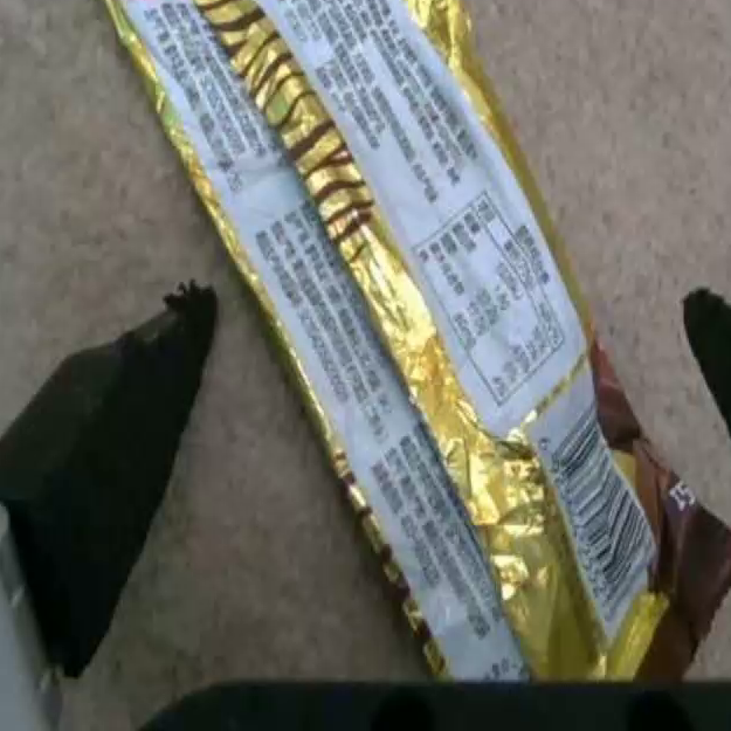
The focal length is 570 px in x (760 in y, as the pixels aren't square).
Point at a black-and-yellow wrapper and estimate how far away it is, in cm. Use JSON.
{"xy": [332, 9], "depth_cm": 13.0}
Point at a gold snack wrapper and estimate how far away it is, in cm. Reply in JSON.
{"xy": [386, 460], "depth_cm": 11.1}
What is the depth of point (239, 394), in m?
0.109
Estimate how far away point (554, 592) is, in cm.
11.2
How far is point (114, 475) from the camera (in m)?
0.082
